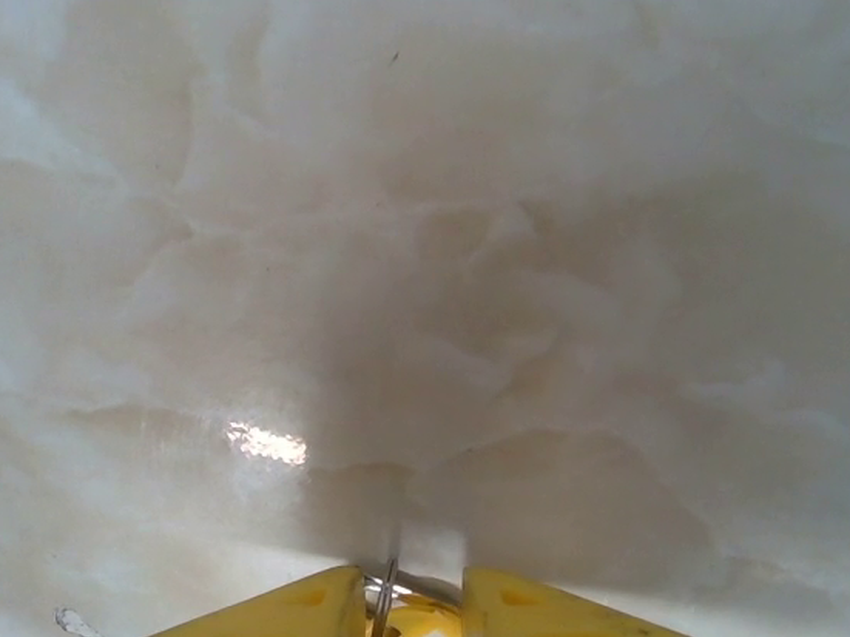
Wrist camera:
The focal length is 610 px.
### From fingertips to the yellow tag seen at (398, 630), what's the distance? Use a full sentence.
Distance from the claw tips to the yellow tag seen at (398, 630) is estimated at 0.016 metres.

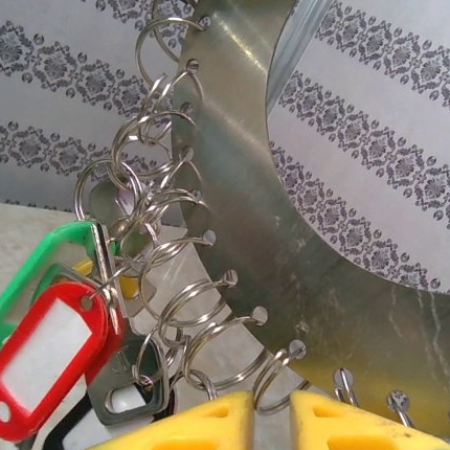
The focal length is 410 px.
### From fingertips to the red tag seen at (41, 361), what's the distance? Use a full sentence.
Distance from the claw tips to the red tag seen at (41, 361) is estimated at 0.062 metres.

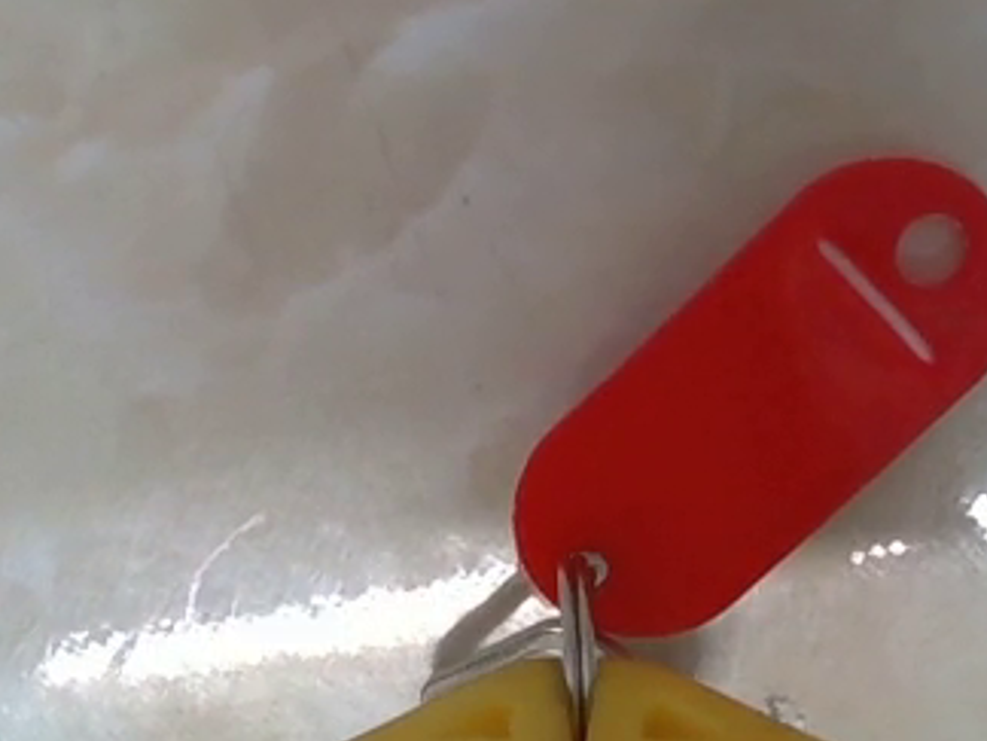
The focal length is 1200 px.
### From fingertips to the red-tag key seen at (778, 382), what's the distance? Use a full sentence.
Distance from the claw tips to the red-tag key seen at (778, 382) is estimated at 0.031 metres.

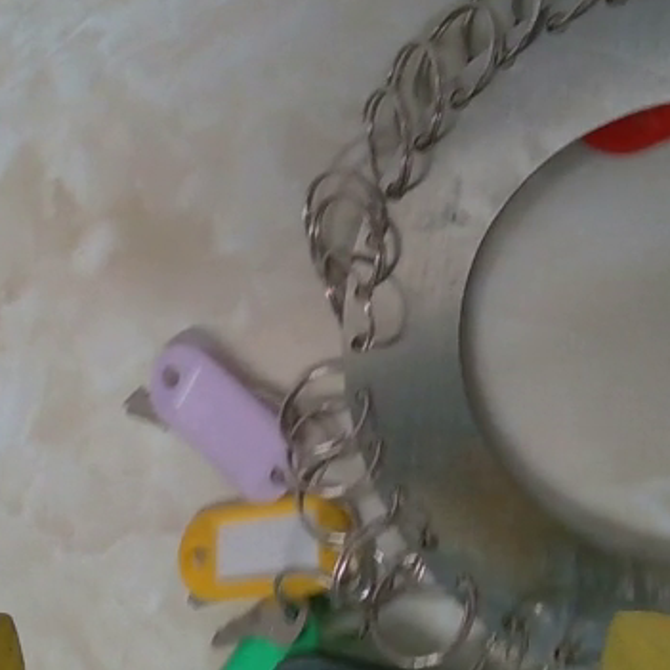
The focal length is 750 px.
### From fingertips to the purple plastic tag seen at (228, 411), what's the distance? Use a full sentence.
Distance from the claw tips to the purple plastic tag seen at (228, 411) is estimated at 0.100 metres.

